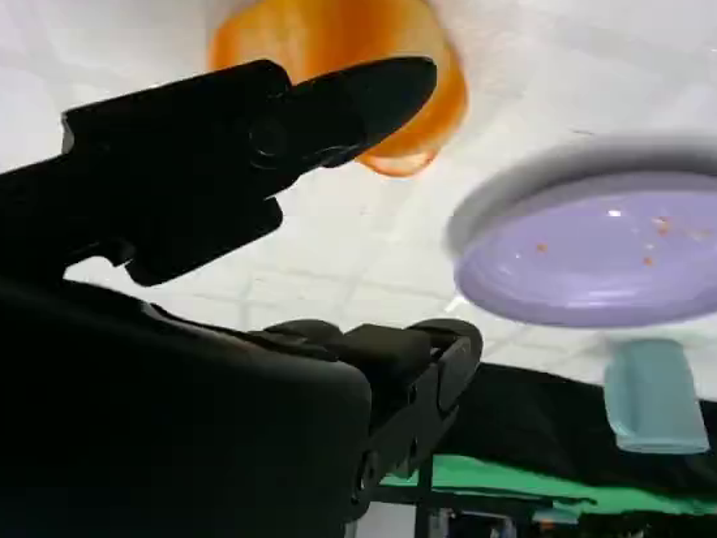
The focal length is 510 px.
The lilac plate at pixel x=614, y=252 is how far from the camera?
32.4cm
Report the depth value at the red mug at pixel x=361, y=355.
red mug not visible
